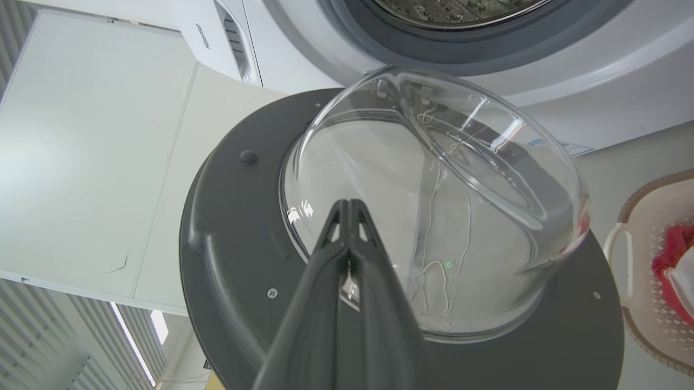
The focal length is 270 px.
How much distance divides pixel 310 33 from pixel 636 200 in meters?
0.53

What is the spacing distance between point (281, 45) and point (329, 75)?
9.3 cm

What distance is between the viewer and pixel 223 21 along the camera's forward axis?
37.0 cm

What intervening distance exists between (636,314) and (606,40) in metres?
0.38

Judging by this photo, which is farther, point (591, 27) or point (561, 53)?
point (561, 53)

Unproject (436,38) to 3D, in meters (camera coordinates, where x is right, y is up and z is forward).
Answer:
(0.154, 0.256, 0.443)

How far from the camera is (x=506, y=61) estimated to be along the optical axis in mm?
380

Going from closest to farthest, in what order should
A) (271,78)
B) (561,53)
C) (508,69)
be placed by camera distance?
(561,53), (508,69), (271,78)

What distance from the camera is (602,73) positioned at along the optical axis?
34.5 cm

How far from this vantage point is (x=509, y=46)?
38.2cm

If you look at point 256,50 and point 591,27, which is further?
point 256,50

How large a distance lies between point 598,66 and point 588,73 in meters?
0.02

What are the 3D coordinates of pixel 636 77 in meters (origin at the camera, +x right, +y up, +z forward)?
(0.384, 0.150, 0.330)

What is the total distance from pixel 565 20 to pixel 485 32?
0.13 m

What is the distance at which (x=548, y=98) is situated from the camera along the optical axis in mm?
410

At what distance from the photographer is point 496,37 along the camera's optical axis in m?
0.40

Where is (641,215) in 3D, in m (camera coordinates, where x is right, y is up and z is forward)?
(0.448, -0.037, 0.382)

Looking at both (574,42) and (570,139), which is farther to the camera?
(570,139)

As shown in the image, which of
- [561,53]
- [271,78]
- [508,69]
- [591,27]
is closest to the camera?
[591,27]

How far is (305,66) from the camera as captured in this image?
44.0cm

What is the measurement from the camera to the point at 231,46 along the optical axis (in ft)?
1.36

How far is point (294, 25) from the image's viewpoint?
377 mm

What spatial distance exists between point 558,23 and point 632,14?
7.1 centimetres
